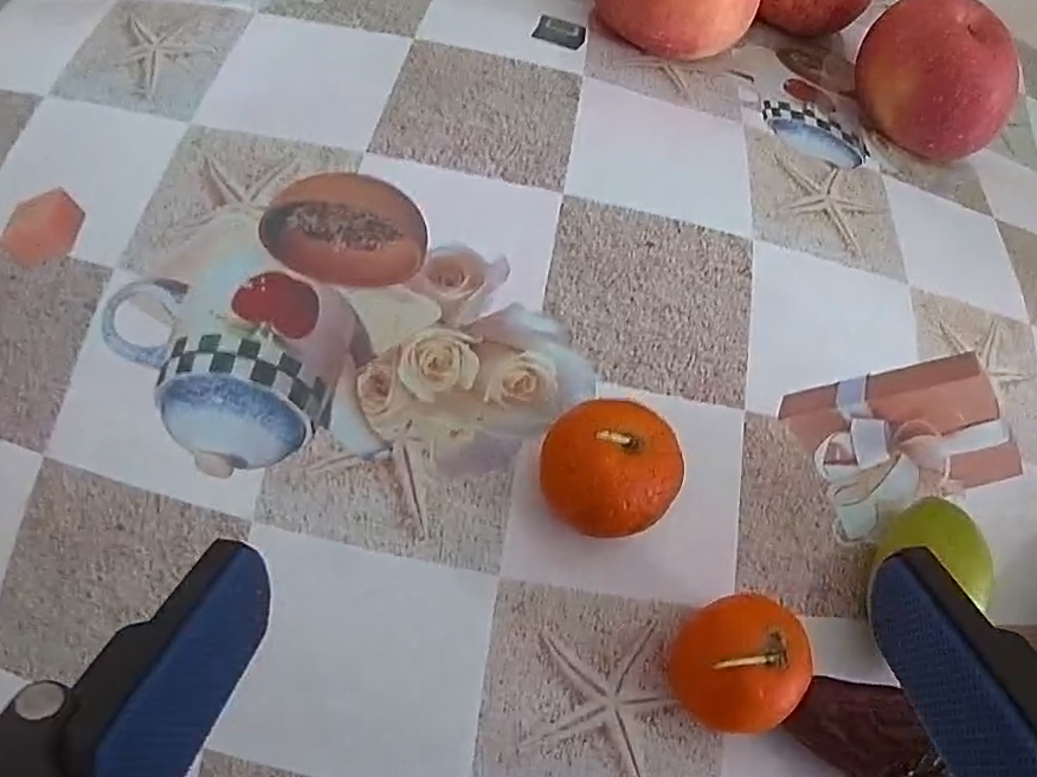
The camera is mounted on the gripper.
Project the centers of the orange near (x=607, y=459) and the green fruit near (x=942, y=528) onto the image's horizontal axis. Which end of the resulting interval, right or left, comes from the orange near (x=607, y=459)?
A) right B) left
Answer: B)
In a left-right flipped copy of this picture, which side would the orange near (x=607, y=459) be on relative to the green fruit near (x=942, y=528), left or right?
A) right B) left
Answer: A)
